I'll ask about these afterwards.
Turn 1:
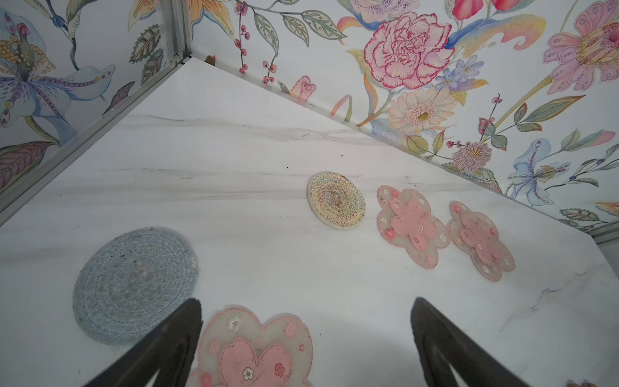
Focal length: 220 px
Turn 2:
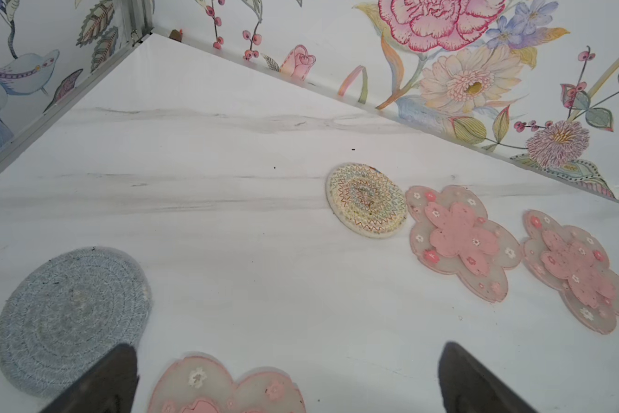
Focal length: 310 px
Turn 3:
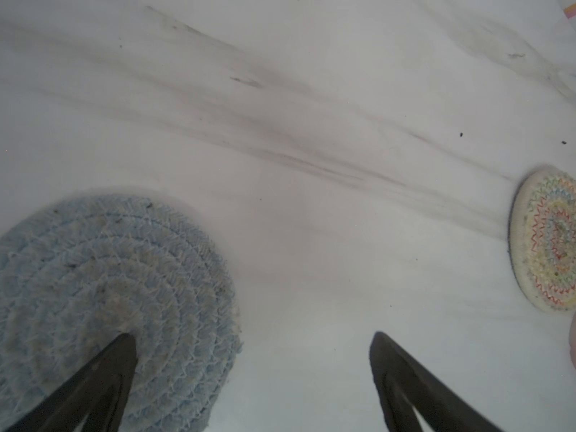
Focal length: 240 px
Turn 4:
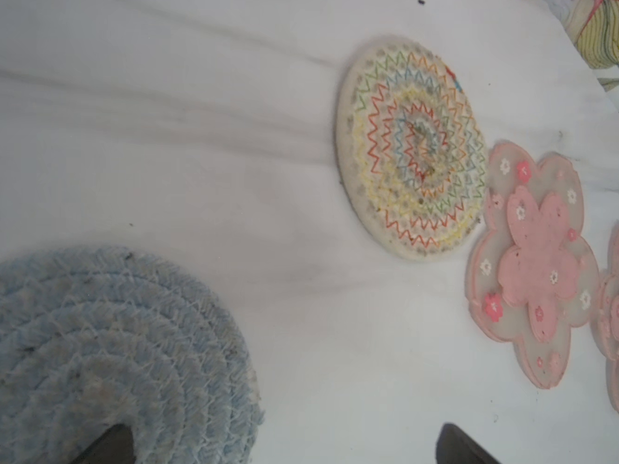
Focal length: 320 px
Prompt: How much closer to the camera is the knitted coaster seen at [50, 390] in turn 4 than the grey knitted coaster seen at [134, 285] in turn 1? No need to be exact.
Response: 13 centimetres

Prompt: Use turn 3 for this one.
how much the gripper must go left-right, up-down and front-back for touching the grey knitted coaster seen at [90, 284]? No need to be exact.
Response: 7 centimetres left, 2 centimetres up and 2 centimetres forward

